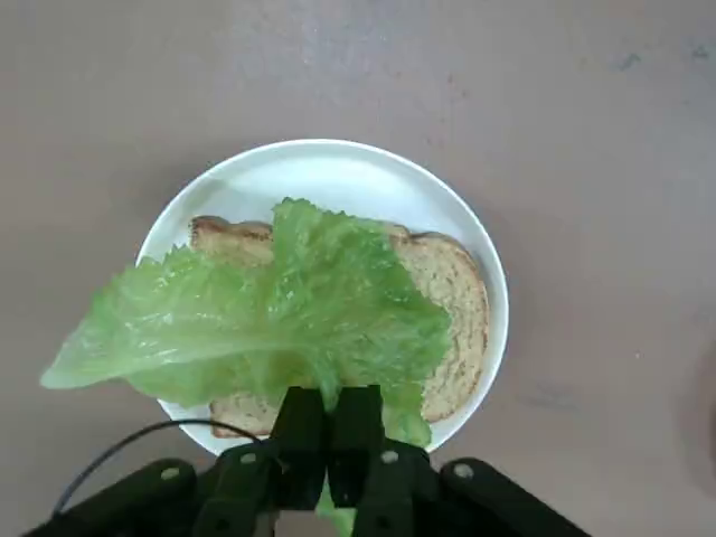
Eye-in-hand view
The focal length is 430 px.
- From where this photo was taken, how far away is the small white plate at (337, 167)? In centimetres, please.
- Depth: 20 centimetres.
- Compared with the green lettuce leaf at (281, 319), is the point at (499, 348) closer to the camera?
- no
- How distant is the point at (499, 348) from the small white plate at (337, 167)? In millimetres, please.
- The distance is about 121 millimetres.
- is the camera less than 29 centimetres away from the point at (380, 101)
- yes
